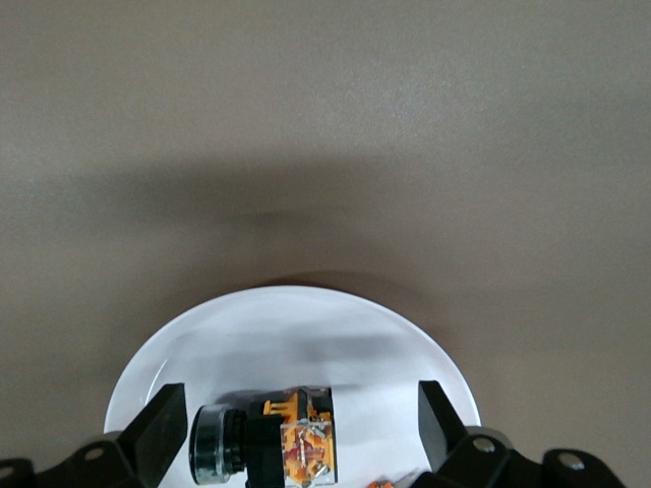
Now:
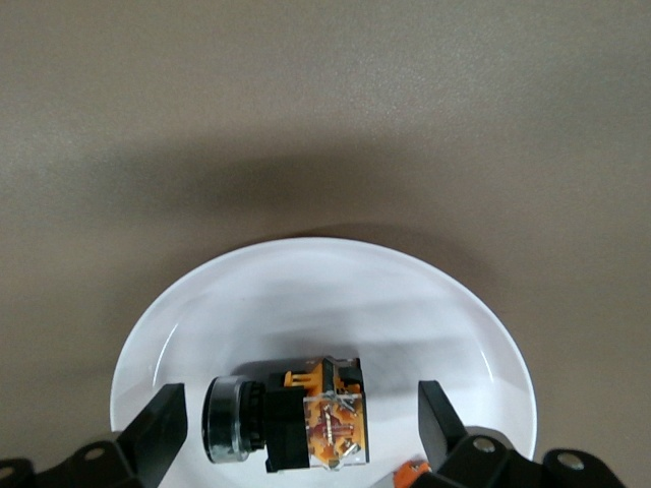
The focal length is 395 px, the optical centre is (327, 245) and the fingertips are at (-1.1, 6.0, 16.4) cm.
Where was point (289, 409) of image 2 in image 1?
[267, 434]
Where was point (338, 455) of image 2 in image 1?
[310, 476]
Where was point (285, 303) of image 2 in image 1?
[266, 340]
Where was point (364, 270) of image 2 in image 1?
[337, 312]
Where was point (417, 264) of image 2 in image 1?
[381, 310]
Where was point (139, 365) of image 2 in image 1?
[132, 395]
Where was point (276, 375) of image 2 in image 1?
[256, 404]
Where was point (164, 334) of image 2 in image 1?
[156, 367]
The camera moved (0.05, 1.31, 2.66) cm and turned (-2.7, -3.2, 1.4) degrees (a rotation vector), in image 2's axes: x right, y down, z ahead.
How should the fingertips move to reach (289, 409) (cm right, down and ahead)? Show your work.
Same point in image 1: (267, 434)
Lens distortion: small
Without the rotation = (267, 434) rotated by (2.7, 3.2, -1.4) degrees = (295, 412)
Parallax in x = 295 − 289 = 6 px, too small to triangulate
Depth ≈ 16.1 cm
Right of the camera = (x − centre x) × depth / focal length = (289 − 327) × 16.1 / 395 = -1.5 cm
Down from the camera = (y − centre y) × depth / focal length = (409 − 245) × 16.1 / 395 = 6.7 cm
Offset = (right, down, depth) − fingertips = (-1.5, 6.7, 16.1) − (-1.1, 6.0, 16.4) = (-0.4, 0.7, -0.3) cm
Between the fingers? yes
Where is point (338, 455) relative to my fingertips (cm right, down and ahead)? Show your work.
Same point in image 1: (310, 476)
Lens distortion: small
Without the rotation = (310, 476) rotated by (2.7, 3.2, -1.4) degrees = (338, 452)
Parallax in y = 452 − 455 = -3 px, too small to triangulate
Depth ≈ 16.2 cm
Right of the camera = (x − centre x) × depth / focal length = (338 − 327) × 16.2 / 395 = 0.5 cm
Down from the camera = (y − centre y) × depth / focal length = (455 − 245) × 16.2 / 395 = 8.6 cm
Offset = (right, down, depth) − fingertips = (0.5, 8.6, 16.2) − (-1.1, 6.0, 16.4) = (1.6, 2.6, -0.2) cm
Between the fingers? no
